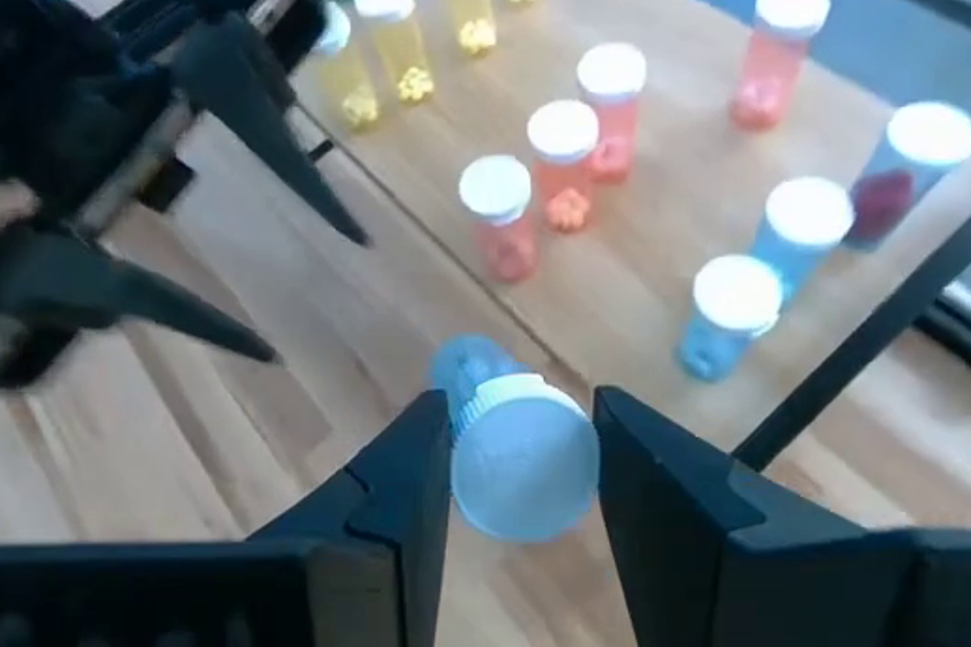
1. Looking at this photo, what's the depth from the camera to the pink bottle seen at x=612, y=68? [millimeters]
240 mm
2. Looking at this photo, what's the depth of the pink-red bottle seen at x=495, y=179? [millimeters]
225 mm
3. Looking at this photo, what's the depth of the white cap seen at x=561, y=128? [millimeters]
232 mm
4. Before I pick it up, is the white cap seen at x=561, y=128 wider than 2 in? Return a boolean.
false
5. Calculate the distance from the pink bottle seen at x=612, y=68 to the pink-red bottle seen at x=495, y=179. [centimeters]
7 cm
